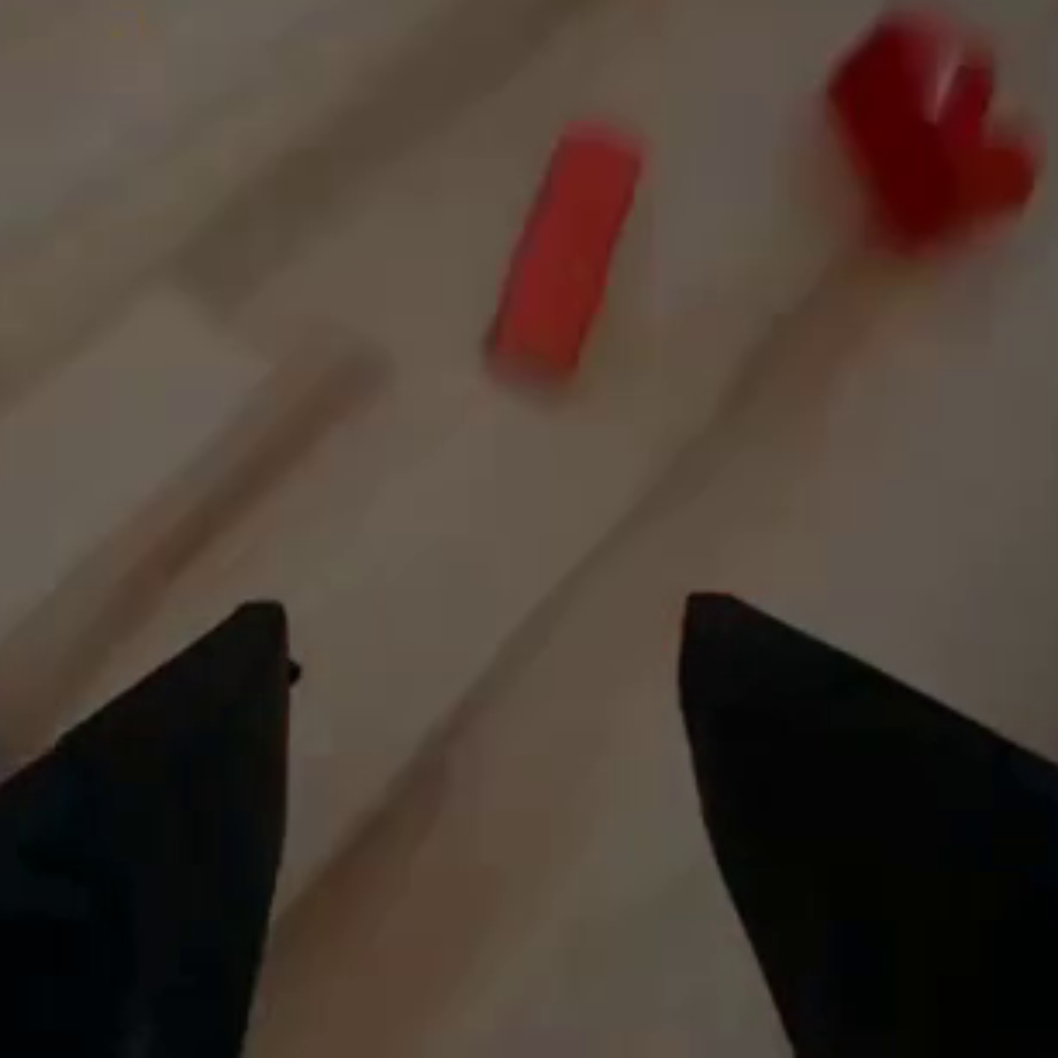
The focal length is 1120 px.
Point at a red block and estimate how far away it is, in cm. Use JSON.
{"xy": [573, 229], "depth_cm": 30.8}
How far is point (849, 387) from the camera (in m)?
0.319
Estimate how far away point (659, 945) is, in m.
0.264
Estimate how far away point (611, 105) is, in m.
0.340
